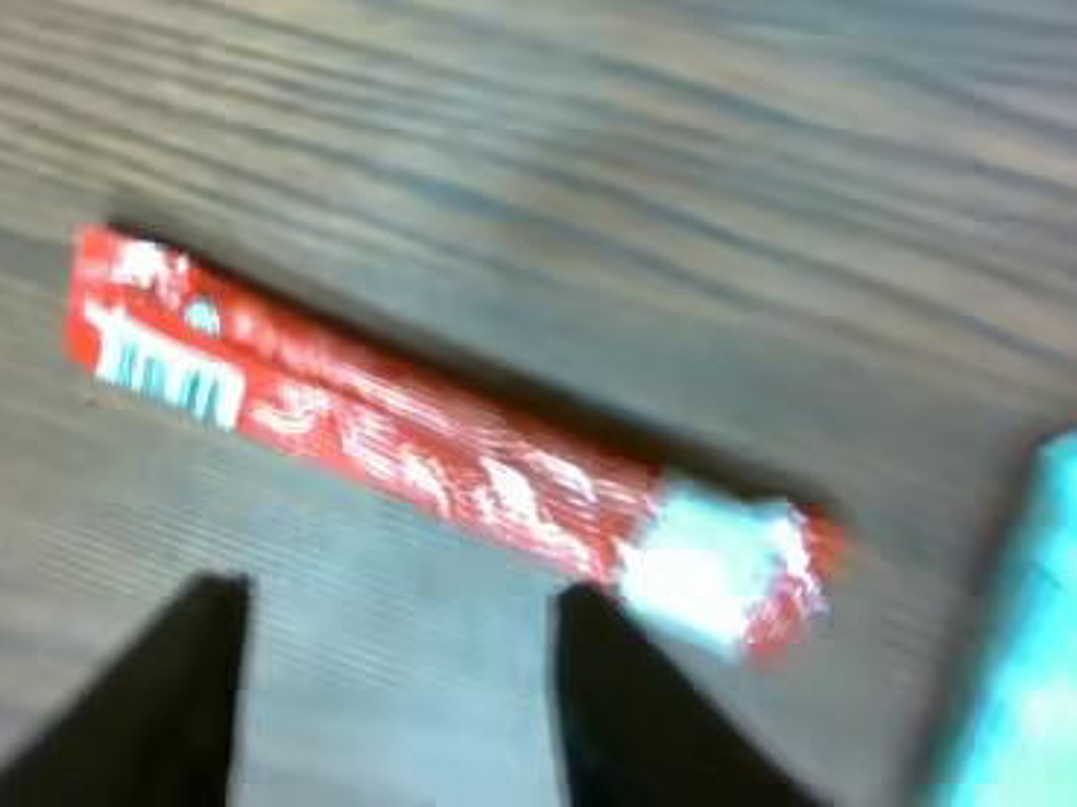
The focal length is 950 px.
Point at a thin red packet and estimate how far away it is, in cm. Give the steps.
Location: (715, 562)
Edge pixels: (70, 291), (824, 606)
Apparent span = sqrt((824 - 70)**2 + (606 - 291)**2) = 817 px
Actual span ~ 16.5 cm
Distance = focal length * actual span / apparent span = 950 * 16.5 / 817 = 19.2 cm
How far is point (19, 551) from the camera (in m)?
0.232
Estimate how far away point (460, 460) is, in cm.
18.9
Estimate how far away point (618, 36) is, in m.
0.164
